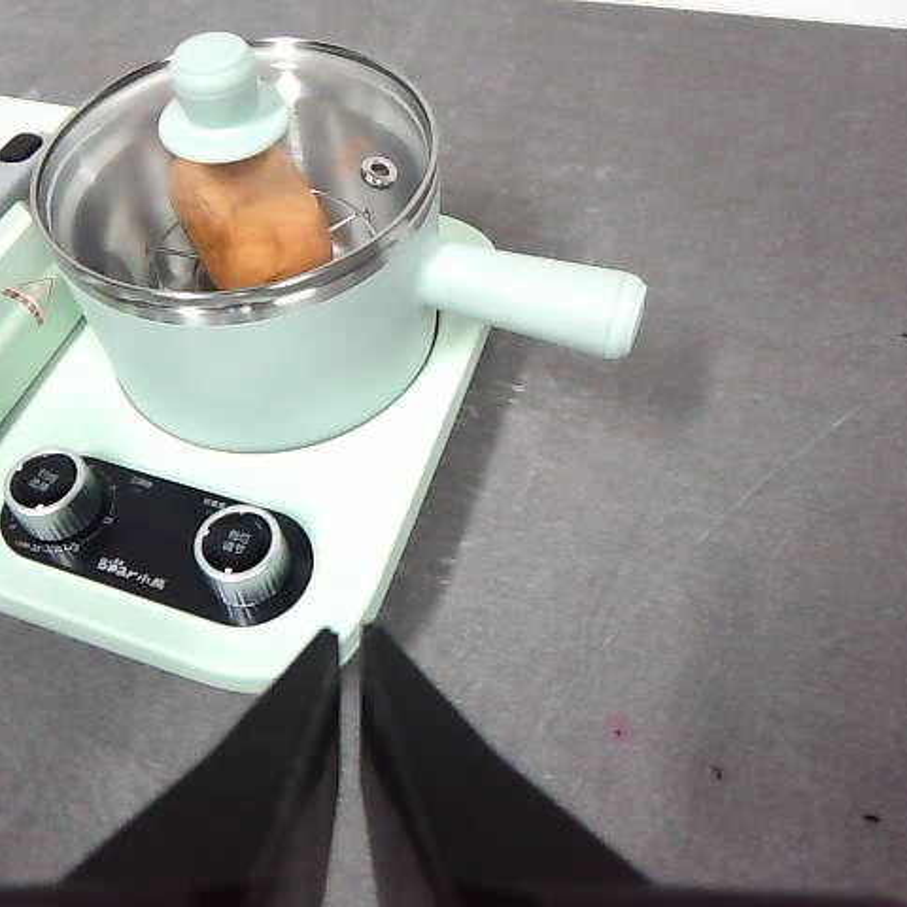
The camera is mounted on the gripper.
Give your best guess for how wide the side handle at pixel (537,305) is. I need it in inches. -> Approximately 1.1 in.
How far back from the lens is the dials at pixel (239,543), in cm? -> The depth is 31.4 cm.
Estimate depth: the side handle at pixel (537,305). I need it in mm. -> It's roughly 318 mm from the lens.
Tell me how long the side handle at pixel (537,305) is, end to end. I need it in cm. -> 8.3 cm end to end.
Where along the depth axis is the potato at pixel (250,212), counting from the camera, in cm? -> About 32.8 cm.
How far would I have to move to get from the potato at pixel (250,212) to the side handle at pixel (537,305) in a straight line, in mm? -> Approximately 115 mm.
